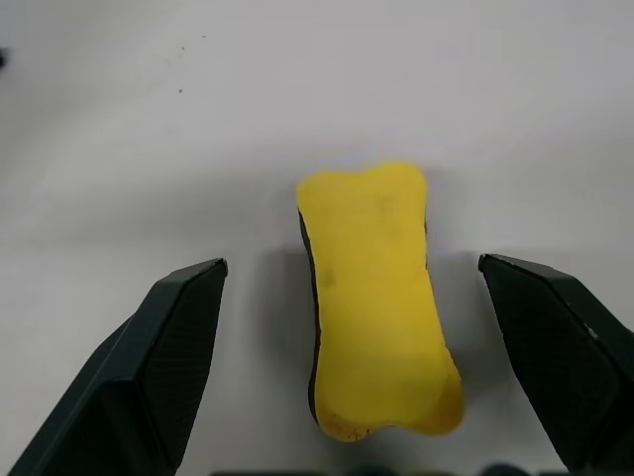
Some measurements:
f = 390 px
Prompt: Could you check if point (419, 215) is closer to the camera than 220 mm?
A. No
B. Yes
Response: B

Prompt: Could you check if the small yellow eraser at pixel (377, 298) is closer to the camera than 51 mm?
A. No
B. Yes
Response: A

Prompt: Could you check if point (341, 420) is closer to the camera than 200 mm?
A. No
B. Yes
Response: B

Prompt: Could you check if point (357, 349) is closer to the camera than 200 mm?
A. Yes
B. No
Response: A

Prompt: Could you check if point (225, 208) is closer to the camera than 310 mm?
A. No
B. Yes
Response: B

Prompt: Could you check if point (405, 280) is closer to the camera than 240 mm?
A. Yes
B. No
Response: A

Prompt: I need the actual distance from the small yellow eraser at pixel (377, 298) to point (225, 208), not the on-screen one.
A. 64 mm
B. 99 mm
C. 27 mm
D. 42 mm
Response: A

Prompt: Which object has the greater depth, point (178, 48) or point (416, 256)?
A. point (416, 256)
B. point (178, 48)
Response: B

